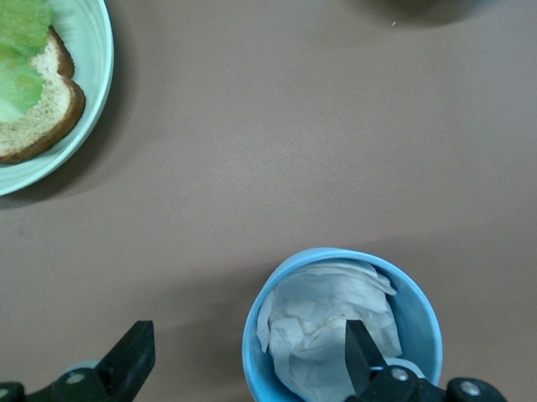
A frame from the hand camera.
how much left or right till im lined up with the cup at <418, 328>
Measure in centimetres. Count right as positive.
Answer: +8.0
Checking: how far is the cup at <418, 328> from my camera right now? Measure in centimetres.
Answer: 15.3
